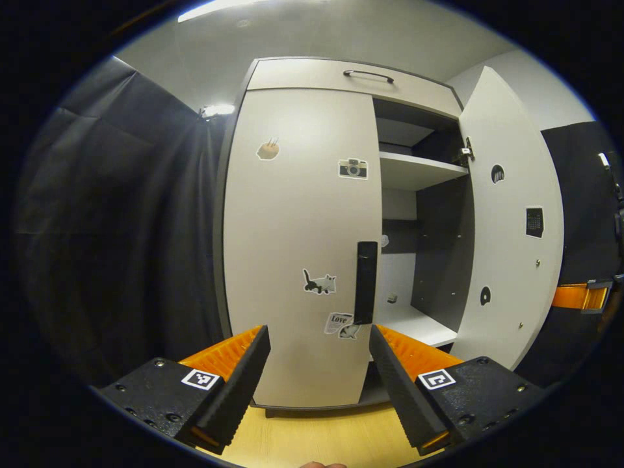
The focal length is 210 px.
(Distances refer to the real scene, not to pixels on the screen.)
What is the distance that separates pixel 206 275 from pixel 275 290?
81.7 centimetres

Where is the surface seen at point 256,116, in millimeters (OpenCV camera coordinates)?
(-101, -239, 307)

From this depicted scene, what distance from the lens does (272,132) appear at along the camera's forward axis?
1.010 feet

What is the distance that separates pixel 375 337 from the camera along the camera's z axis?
0.13m

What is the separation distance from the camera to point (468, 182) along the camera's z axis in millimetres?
367

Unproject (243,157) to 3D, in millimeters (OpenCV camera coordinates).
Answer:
(-113, -141, 306)

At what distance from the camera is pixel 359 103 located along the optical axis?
0.32 meters

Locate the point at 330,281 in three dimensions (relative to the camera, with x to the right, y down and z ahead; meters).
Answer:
(0.029, 0.083, 0.315)

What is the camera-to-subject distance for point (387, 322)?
514mm

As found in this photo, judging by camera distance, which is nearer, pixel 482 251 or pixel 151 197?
pixel 482 251

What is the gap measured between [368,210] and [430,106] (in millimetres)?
342

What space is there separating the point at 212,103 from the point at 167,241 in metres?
1.07

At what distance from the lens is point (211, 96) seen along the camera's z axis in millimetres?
1022

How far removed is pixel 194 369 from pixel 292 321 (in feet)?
0.88

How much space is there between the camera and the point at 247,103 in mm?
306

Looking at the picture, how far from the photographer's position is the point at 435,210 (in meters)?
0.52

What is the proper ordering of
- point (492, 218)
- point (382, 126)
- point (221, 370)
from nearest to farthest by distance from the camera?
point (221, 370) < point (492, 218) < point (382, 126)

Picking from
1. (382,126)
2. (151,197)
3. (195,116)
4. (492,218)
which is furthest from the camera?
(195,116)

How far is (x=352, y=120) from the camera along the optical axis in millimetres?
314

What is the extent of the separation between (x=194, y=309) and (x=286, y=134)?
98.9 cm

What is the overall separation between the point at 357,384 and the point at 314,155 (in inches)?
20.59

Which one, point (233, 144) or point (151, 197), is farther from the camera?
point (151, 197)
